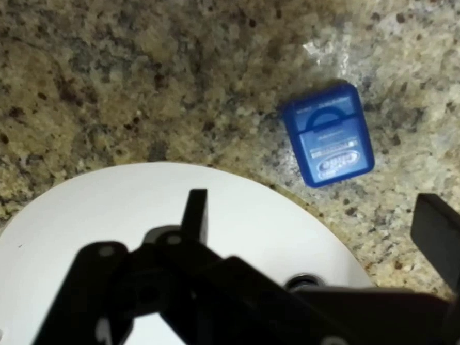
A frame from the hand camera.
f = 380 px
Query: Compute the depth of the dental floss at (x=331, y=135) in camera coordinates.
Result: About 19.8 cm
Query: the dental floss at (x=331, y=135), width
Result: About 4.0 cm
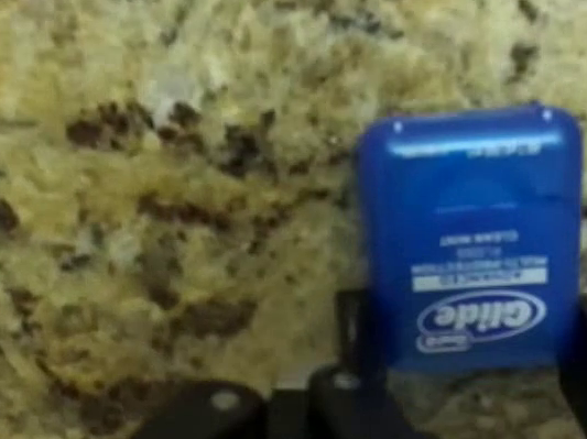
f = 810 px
Query: Compute the depth of the rectangular blue plastic floss at (x=473, y=220) in camera coordinates.
Result: About 14.8 cm
Query: the rectangular blue plastic floss at (x=473, y=220), width
Result: About 4.0 cm
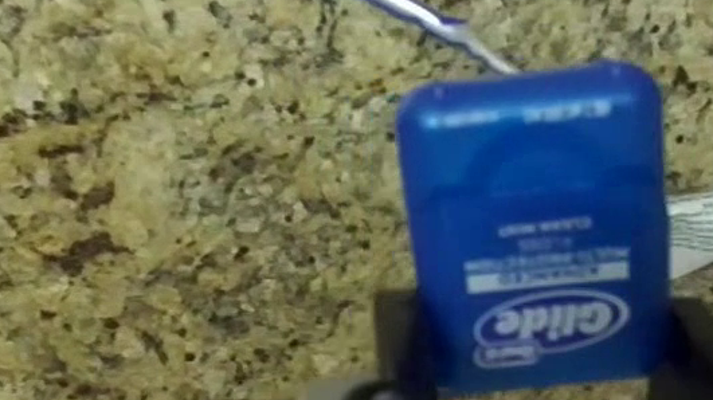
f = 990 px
Query: Compute the depth of the dental floss at (x=537, y=214) in camera coordinates.
Result: About 15.5 cm
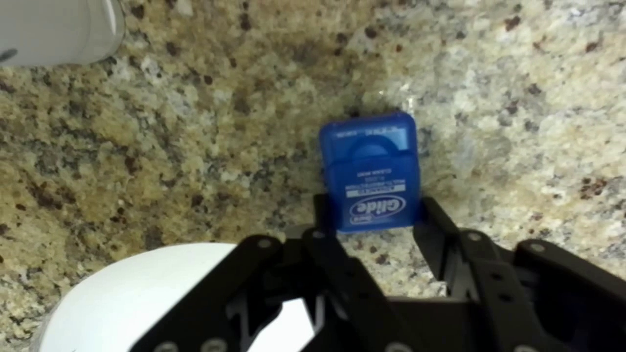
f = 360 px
Query: Compute the depth of the small blue container at (x=371, y=165) in camera coordinates.
Result: About 14.5 cm
